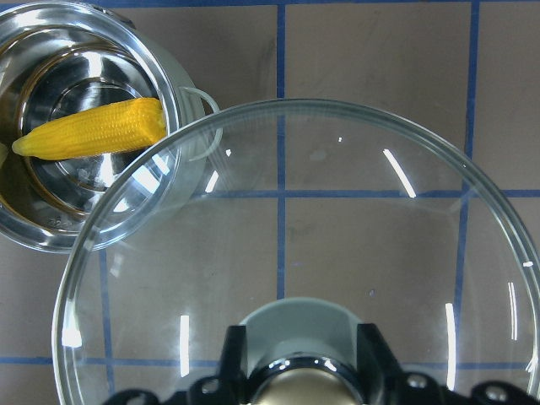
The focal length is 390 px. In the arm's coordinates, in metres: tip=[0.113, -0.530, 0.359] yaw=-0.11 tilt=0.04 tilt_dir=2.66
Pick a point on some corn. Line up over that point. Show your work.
Corn: pixel (132, 124)
Going straight down, the gripper lands at: (301, 346)
Error right in the image ≈ -0.168 m
Error up in the image ≈ 0.122 m
Image right, in the arm's axes = (cos(yaw), sin(yaw)) = (cos(-0.11), sin(-0.11)) = (0.994, -0.110)
Image up, in the arm's axes = (-sin(yaw), cos(yaw)) = (0.110, 0.994)
Move = error right * image right + error up * image up = -0.168 * (0.994, -0.110) + 0.122 * (0.110, 0.994) = (-0.154, 0.140) m
New position = tip + move = (0.113, -0.530) + (-0.154, 0.140) = (-0.041, -0.390) m
Distance to move = sqrt((-0.154)^2 + 0.140^2) = 0.208 m
Lined up before the move (within 0.02 m)? 0.208 >= 0.02, so no
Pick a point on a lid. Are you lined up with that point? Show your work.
Lid: pixel (334, 202)
Going straight down, the gripper lands at: (301, 346)
Error right in the image ≈ 0.054 m
Error up in the image ≈ 0.031 m
Image right, in the arm's axes = (cos(yaw), sin(yaw)) = (cos(-0.11), sin(-0.11)) = (0.994, -0.110)
Image up, in the arm's axes = (-sin(yaw), cos(yaw)) = (0.110, 0.994)
Move = error right * image right + error up * image up = 0.054 * (0.994, -0.110) + 0.031 * (0.110, 0.994) = (0.057, 0.025) m
New position = tip + move = (0.113, -0.530) + (0.057, 0.025) = (0.170, -0.505) m
Distance to move = sqrt(0.057^2 + 0.025^2) = 0.062 m
Lined up (within 0.02 m)? 0.062 >= 0.02, so no
